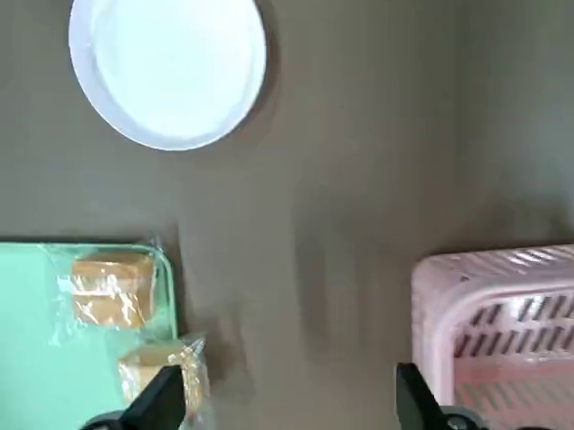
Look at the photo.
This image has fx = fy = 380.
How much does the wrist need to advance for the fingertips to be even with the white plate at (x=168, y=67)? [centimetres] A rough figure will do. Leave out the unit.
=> 24
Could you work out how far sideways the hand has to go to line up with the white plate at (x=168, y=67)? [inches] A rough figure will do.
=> 5 left
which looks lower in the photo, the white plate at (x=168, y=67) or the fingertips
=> the fingertips
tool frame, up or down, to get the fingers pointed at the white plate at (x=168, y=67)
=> up
